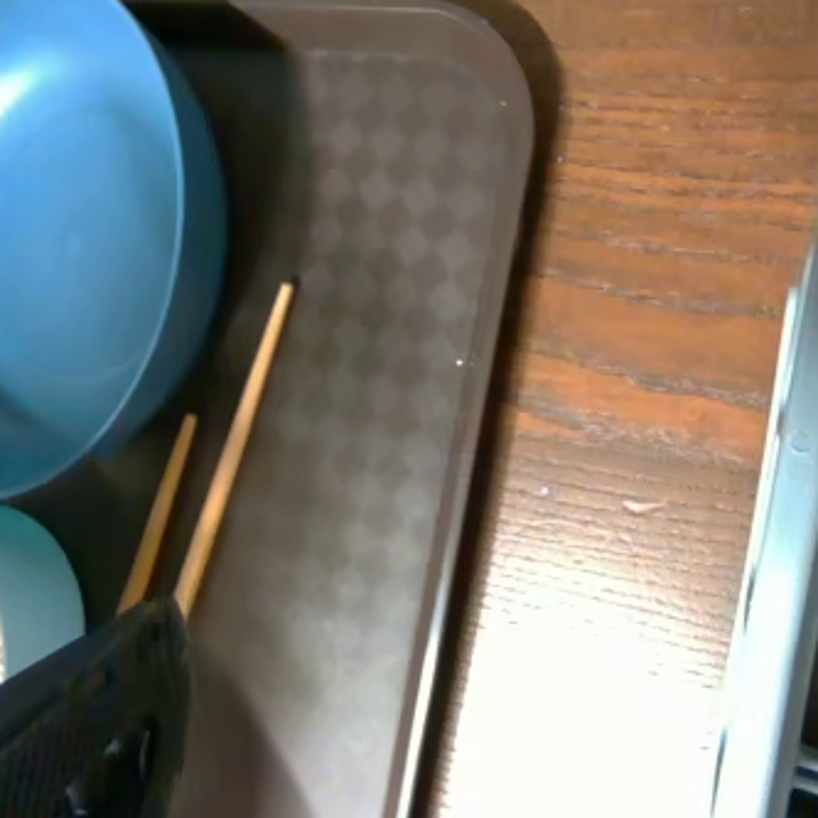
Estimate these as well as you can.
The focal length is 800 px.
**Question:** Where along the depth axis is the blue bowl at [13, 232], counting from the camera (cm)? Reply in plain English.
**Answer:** Roughly 34.7 centimeters from the viewpoint.

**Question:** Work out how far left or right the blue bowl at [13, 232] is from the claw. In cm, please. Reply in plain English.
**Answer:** It's 22.0 centimeters left.

